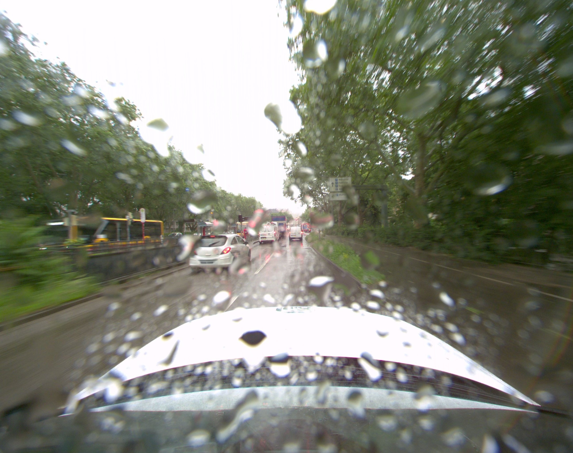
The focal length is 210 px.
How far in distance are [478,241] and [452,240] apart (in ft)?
4.79

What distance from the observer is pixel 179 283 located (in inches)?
291

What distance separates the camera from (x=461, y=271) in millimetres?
6510

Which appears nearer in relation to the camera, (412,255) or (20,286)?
(20,286)

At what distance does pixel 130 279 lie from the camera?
6.68 metres

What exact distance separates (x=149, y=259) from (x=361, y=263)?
754 centimetres

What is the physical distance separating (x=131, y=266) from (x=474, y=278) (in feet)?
32.6

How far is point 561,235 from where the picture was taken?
222 inches

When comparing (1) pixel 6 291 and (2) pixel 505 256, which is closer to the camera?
(1) pixel 6 291

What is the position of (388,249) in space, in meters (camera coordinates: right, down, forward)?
(5.88, 1.41, 12.81)

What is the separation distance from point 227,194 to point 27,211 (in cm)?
5207

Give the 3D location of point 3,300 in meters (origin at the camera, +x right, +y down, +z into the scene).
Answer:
(-6.14, 1.59, 4.59)

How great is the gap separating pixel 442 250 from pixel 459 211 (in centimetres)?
211

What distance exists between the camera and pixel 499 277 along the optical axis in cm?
565

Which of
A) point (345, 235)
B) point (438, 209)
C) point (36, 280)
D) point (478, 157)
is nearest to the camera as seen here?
point (36, 280)

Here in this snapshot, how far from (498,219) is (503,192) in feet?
3.18

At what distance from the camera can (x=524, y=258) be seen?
264 inches

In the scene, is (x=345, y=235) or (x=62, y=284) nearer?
(x=62, y=284)

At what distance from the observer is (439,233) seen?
10233 millimetres

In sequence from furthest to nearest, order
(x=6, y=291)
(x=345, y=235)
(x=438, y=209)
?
(x=345, y=235), (x=438, y=209), (x=6, y=291)

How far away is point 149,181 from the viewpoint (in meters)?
28.1

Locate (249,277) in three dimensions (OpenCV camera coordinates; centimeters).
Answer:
(-147, 182, 761)

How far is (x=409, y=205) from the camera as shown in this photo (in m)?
11.0
